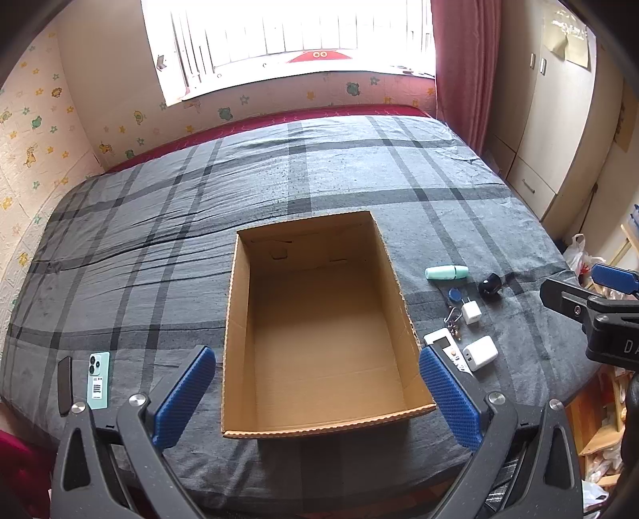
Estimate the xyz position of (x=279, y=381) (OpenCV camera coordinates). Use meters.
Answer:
(-0.052, 0.154, 0.337)

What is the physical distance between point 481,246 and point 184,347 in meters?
0.621

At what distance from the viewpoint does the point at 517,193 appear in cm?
99.2

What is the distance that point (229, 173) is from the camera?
0.689 meters

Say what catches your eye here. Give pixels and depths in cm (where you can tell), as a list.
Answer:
- empty cardboard box (393, 280): 30.0 cm
- large white charger (480, 353): 30.5 cm
- mint green tube (446, 272): 40.1 cm
- small white charger (471, 311): 35.1 cm
- white remote (439, 342)
- mint phone (98, 380)

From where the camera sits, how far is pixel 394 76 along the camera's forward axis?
0.946 metres

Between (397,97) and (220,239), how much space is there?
125.6 centimetres

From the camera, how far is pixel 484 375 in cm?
29.9

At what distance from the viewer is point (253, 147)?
759 mm

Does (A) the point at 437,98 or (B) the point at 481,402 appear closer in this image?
(B) the point at 481,402

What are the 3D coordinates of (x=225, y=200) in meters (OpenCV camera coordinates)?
(-0.242, -0.205, 0.613)

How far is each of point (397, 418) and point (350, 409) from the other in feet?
0.399

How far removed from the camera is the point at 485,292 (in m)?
0.369

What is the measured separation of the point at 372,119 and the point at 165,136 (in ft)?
3.754

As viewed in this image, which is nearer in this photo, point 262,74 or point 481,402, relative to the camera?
point 481,402

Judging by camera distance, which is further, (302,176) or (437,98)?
(437,98)

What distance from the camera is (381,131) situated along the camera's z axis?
763 mm

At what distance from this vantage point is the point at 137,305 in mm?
432
